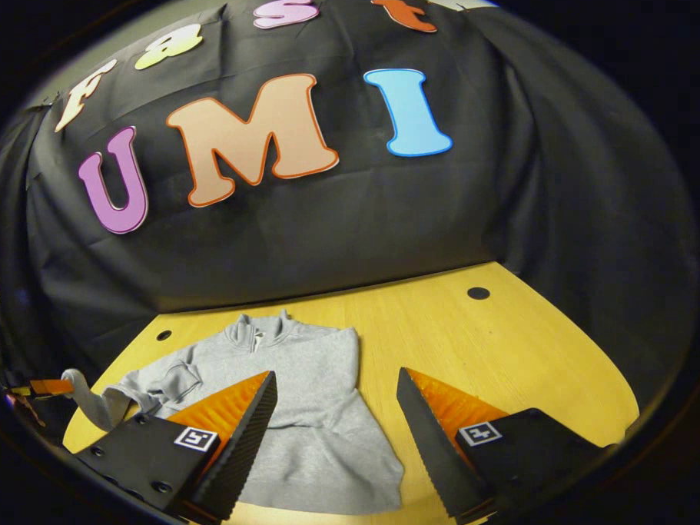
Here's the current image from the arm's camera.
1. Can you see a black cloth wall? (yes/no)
Yes
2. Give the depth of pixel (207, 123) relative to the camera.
41.7 cm
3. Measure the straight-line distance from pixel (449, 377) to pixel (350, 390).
15.1 cm
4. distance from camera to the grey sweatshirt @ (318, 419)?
24.8 cm
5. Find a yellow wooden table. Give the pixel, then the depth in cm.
(517, 357), 30.7 cm
